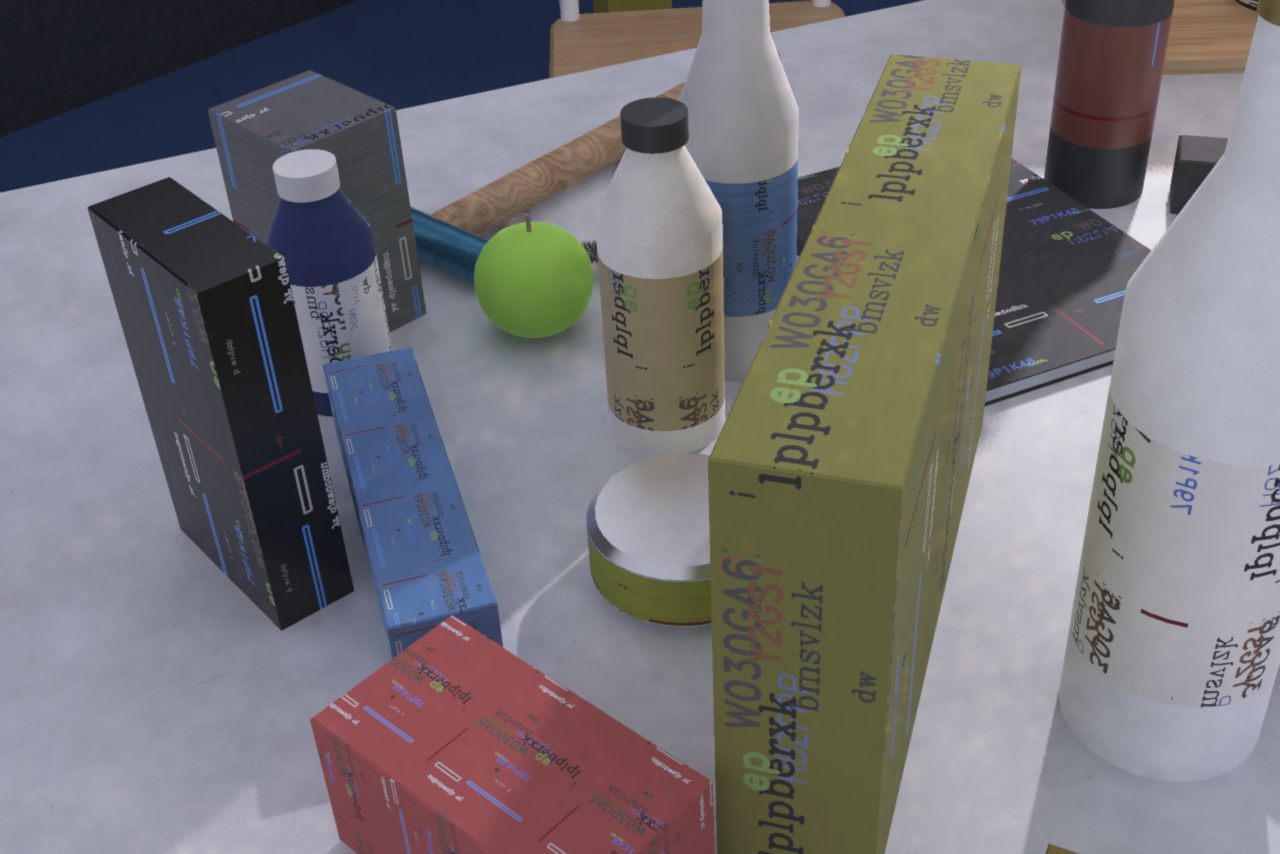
I want to know how far the point at (x=430, y=498) is from the camera. Give it in centimeters. Digits only. -> 66.8
I want to know how far the point at (x=1201, y=545) is from the camera. Give it in centimeters. Digits only. -> 50.9
I want to know how far the box @ (x=407, y=501) is from the camera. Give it in centimeters. Digits only. -> 66.7
I want to know how far the point at (x=295, y=269) is from the camera. Give it in centimeters. Digits only. -> 73.9
I want to know how far the can @ (x=654, y=541) is from the camera. Give it in centimeters. Digits only. -> 64.6
